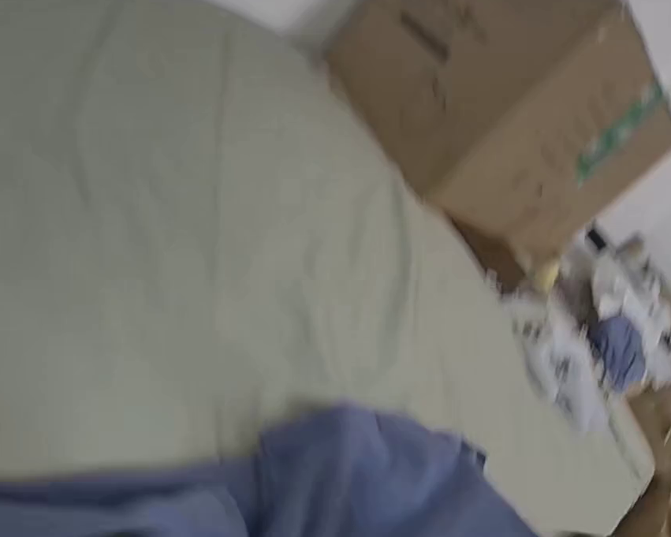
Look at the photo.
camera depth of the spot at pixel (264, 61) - 83 centimetres
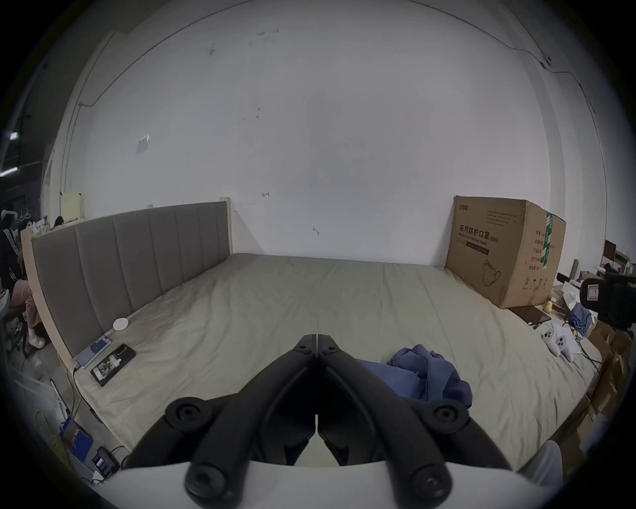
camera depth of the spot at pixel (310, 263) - 109 centimetres
